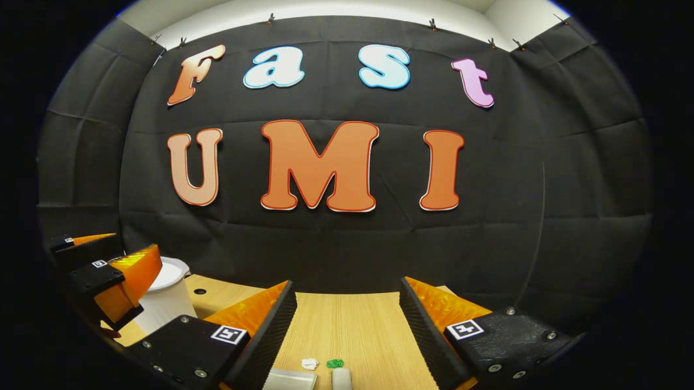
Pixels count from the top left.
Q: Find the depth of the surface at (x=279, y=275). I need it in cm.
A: I'd estimate 64.3cm.
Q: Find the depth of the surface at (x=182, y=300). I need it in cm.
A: I'd estimate 26.7cm.
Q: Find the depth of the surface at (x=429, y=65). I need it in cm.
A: I'd estimate 58.5cm.
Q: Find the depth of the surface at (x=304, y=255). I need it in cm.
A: I'd estimate 63.4cm.
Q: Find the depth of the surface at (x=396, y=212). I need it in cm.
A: I'd estimate 62.6cm.
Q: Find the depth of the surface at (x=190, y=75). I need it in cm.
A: I'd estimate 53.0cm.
